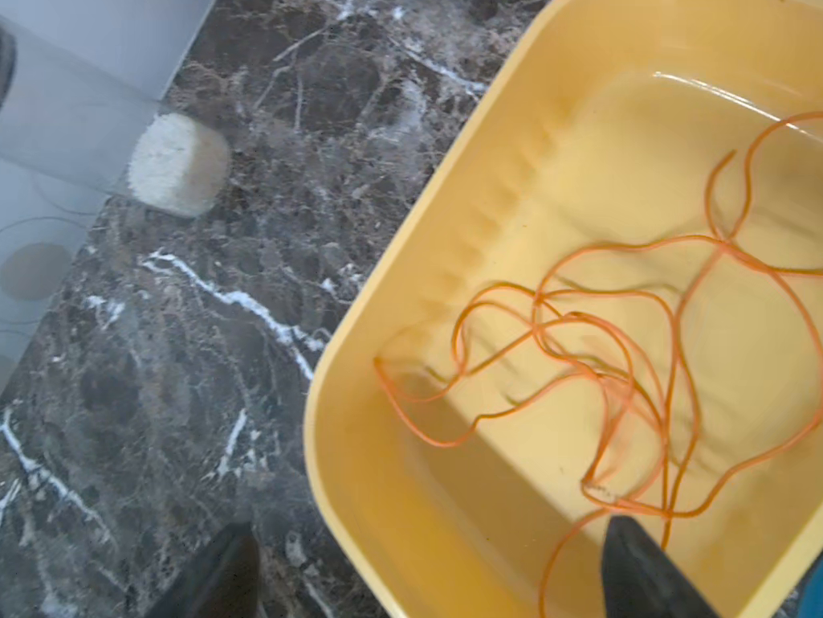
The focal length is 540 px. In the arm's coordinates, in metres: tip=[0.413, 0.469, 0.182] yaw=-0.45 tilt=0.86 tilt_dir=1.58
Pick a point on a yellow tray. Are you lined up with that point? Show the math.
Yellow tray: pixel (678, 49)
Spot straight below the gripper: (595, 463)
Offset right in the picture ≈ 0.054 m
Offset up in the picture ≈ 0.158 m
Picture right, in the arm's axes = (cos(yaw), sin(yaw)) = (cos(-0.45), sin(-0.45)) = (0.900, -0.435)
Picture up, in the arm's axes = (-sin(yaw), cos(yaw)) = (0.435, 0.900)
Move = offset right × picture right + offset up × picture up = 0.054 × (0.900, -0.435) + 0.158 × (0.435, 0.900) = (0.117, 0.119) m
New position = tip + move = (0.413, 0.469) + (0.117, 0.119) = (0.530, 0.588) m
Distance to move = √(0.117² + 0.119²) = 0.167 m
Lined up (within 0.02 m)? 0.167 ≥ 0.02, so no
